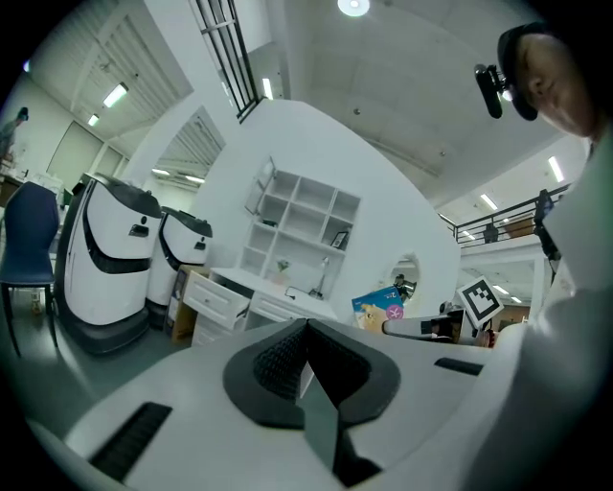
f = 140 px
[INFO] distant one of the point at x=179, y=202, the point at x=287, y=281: The point at x=179, y=202.
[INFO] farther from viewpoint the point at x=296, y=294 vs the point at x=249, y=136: The point at x=249, y=136.
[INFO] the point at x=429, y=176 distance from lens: 11.5 ft.
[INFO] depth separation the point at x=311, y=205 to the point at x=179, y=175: 4.9 ft.
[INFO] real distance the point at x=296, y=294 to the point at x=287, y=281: 0.7 ft.
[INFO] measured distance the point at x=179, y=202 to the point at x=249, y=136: 11.3 ft.
